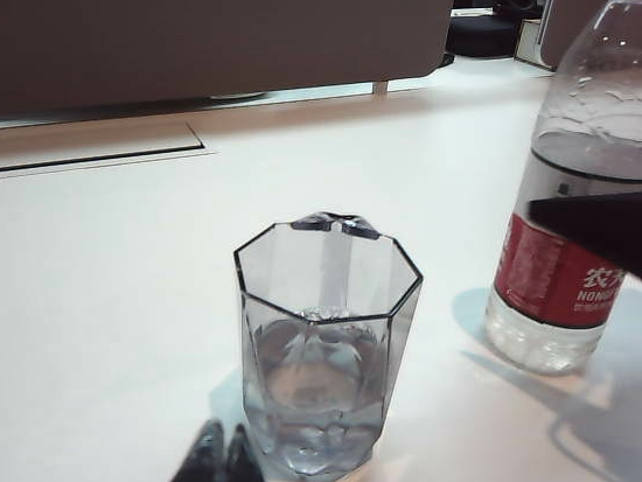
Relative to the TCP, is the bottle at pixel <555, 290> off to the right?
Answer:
Yes.
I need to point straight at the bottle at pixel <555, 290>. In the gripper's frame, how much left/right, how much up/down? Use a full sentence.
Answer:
In gripper coordinates, pointing the fingers straight at the bottle at pixel <555, 290> calls for a shift of 15.5 cm to the right and 8.5 cm down.
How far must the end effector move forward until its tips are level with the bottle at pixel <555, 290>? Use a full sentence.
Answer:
Counting only the direction the gripper points, the bottle at pixel <555, 290> is ahead of the jaw tips by 17.0 cm.
